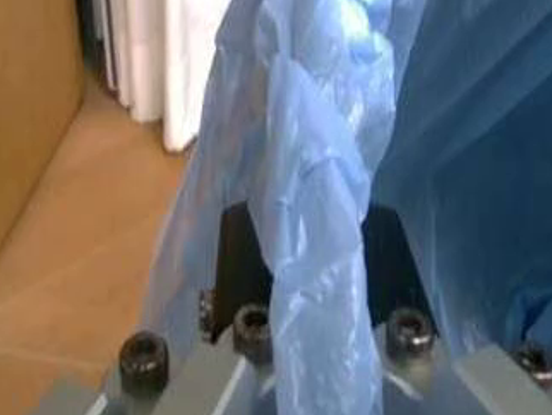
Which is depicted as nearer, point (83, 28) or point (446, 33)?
point (446, 33)

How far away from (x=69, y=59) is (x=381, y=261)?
0.75m

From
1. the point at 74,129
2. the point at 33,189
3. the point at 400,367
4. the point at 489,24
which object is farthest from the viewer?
the point at 74,129

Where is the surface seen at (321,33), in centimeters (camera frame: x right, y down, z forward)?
(0.8, -2.5, 10.5)

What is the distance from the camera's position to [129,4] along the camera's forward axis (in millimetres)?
740

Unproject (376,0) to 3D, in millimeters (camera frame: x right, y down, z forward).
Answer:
(21, -33, 116)

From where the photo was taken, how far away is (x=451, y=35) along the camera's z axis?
0.677 feet

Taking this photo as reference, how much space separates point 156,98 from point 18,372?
0.35 metres

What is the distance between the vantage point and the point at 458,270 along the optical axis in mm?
265

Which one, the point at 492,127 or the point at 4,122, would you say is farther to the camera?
the point at 4,122

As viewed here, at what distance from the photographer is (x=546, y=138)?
0.23m

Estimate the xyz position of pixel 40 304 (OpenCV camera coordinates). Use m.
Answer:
(-0.267, 0.082, 0.619)

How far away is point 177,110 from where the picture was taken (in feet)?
2.46

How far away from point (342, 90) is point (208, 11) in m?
0.66

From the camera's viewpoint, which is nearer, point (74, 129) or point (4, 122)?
point (4, 122)

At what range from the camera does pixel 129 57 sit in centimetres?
78.3

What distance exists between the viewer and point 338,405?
0.08m

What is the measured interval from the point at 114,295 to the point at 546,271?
0.49 meters

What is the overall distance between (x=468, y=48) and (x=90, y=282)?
532 millimetres

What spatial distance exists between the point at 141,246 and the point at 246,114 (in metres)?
0.58

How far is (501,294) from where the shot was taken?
26.6cm

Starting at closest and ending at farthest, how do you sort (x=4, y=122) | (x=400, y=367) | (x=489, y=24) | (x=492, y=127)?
(x=400, y=367) → (x=489, y=24) → (x=492, y=127) → (x=4, y=122)

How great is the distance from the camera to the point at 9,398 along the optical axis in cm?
54.7
